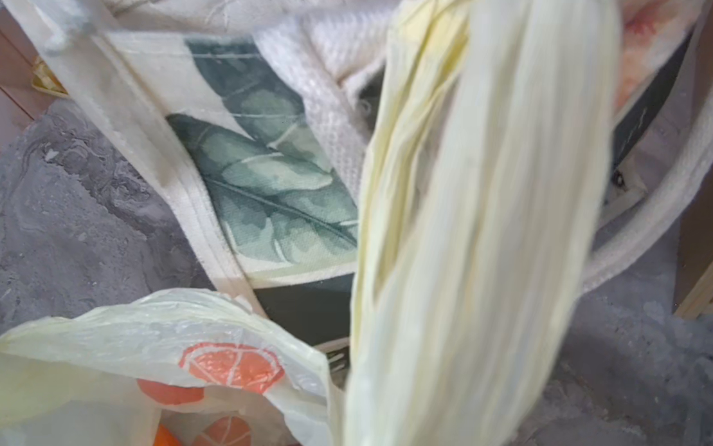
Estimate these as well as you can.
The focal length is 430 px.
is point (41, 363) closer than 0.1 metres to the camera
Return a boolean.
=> false
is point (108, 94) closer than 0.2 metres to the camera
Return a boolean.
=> true
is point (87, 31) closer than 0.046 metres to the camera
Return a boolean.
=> false
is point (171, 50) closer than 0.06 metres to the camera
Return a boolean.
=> false
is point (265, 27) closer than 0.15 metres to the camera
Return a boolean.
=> true
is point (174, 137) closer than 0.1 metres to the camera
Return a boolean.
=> false
